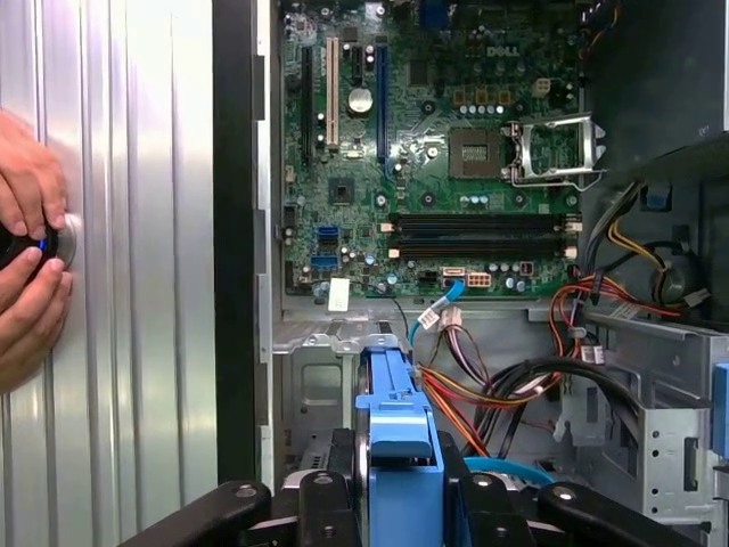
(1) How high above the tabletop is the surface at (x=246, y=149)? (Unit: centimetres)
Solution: roughly 17.0 cm
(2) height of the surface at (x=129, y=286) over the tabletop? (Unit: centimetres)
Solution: roughly 0.0 cm
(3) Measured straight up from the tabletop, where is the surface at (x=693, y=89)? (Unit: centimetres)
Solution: roughly 12.9 cm
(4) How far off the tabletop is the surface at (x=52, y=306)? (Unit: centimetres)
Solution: roughly 2.5 cm
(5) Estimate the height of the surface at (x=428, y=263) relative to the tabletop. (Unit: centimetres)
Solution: roughly 1.6 cm
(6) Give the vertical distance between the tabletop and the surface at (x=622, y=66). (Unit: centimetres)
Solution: roughly 5.8 cm
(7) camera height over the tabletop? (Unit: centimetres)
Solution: roughly 38.6 cm
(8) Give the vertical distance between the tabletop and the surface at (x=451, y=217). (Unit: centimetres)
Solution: roughly 1.8 cm
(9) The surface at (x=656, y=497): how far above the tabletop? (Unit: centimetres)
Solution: roughly 15.5 cm
